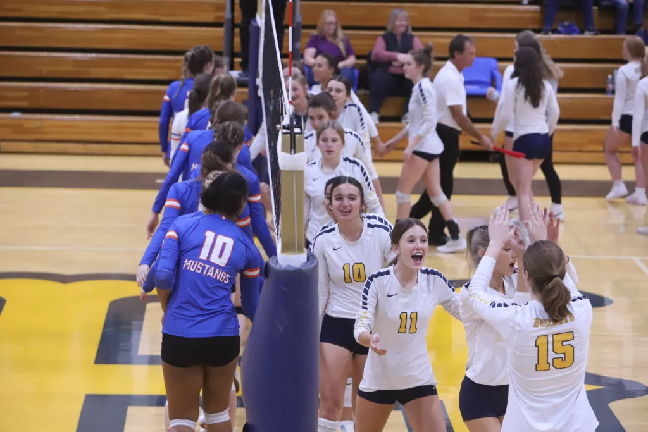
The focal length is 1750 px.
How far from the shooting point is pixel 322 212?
32.7ft

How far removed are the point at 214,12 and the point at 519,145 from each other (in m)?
10.2

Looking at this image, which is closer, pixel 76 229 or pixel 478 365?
pixel 478 365

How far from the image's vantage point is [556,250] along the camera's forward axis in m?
6.22

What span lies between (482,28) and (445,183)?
9.74 m

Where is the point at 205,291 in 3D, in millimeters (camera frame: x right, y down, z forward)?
(-481, 307, 7117)

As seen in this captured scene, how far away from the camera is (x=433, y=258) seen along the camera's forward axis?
14.9 meters

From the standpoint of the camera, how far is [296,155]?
17.7 ft

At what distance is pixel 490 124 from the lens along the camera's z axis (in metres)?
23.8

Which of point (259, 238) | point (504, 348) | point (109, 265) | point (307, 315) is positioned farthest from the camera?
point (109, 265)

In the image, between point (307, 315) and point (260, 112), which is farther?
point (260, 112)

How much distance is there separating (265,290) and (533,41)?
10.1 metres

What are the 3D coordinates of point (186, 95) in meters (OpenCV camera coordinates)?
(-1.15, -1.01, 14.64)

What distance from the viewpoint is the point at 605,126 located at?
944 inches

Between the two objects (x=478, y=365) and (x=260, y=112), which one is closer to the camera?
(x=478, y=365)

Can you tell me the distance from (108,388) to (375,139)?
15.9 feet

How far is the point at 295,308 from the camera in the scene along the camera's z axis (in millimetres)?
5457

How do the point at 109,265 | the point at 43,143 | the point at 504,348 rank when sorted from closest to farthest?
the point at 504,348
the point at 109,265
the point at 43,143

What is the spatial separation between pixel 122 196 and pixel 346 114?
6.43m

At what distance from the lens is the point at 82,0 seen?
24.7 meters

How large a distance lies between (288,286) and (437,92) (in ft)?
32.7

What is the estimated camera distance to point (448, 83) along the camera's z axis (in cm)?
1505

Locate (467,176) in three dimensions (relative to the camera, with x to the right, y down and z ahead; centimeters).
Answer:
(179, -50, 2175)
